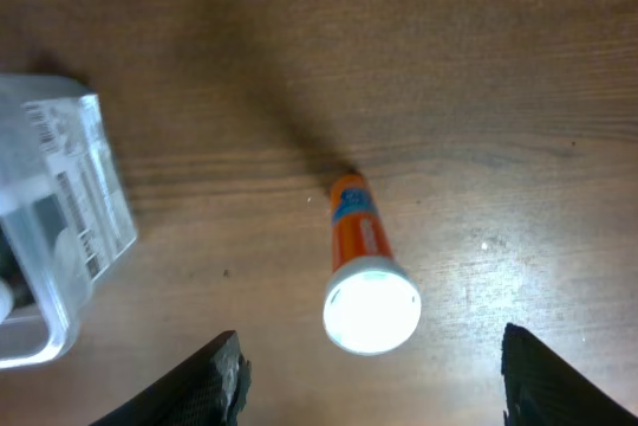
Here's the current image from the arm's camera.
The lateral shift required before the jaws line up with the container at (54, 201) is 5.4in left.
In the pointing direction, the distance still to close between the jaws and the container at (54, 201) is 3.4in.
